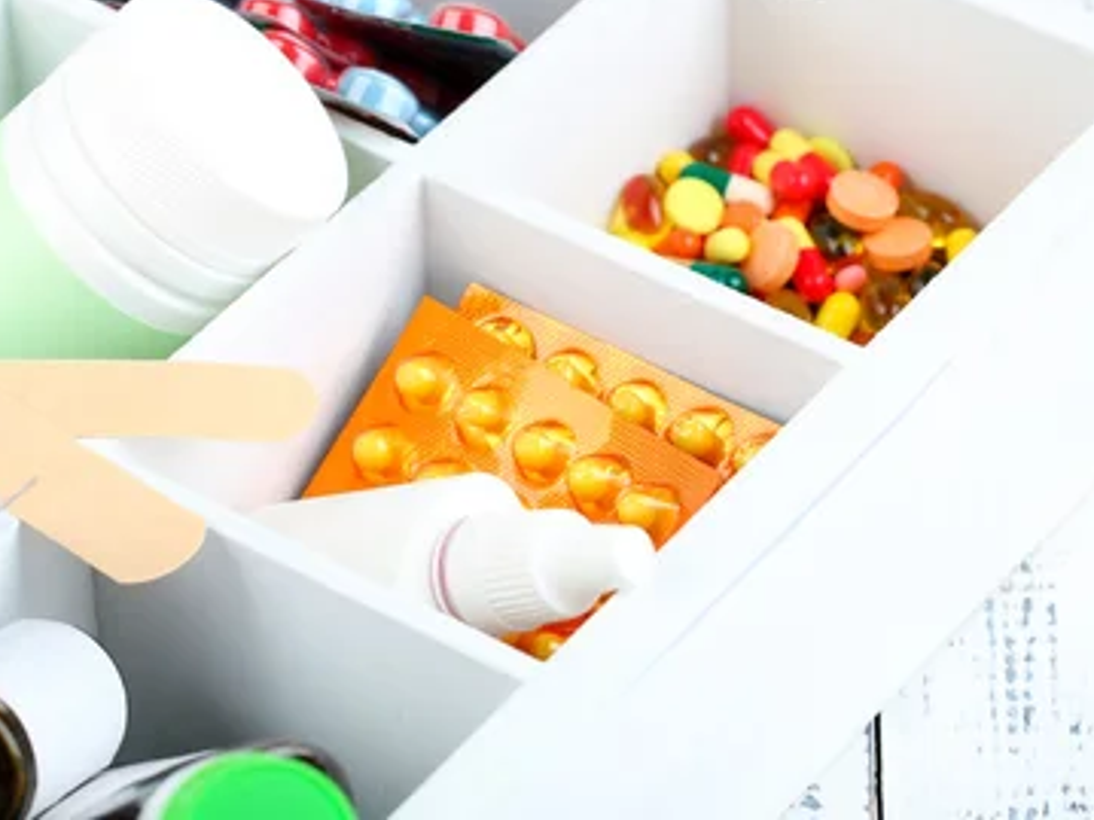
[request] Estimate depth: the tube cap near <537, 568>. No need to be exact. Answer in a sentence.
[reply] The depth of the tube cap near <537, 568> is 675 mm.
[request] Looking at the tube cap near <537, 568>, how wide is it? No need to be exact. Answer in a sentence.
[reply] A grasp on the tube cap near <537, 568> requires a jaw opening of about 15 mm.
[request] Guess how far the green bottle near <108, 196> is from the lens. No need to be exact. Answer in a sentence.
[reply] From the lens, the green bottle near <108, 196> is about 700 mm away.
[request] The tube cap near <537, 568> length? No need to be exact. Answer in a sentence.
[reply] At its longest, the tube cap near <537, 568> measures roughly 30 mm.
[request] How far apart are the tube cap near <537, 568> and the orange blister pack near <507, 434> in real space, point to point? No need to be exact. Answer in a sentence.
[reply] From the tube cap near <537, 568> to the orange blister pack near <507, 434> it is 56 mm.
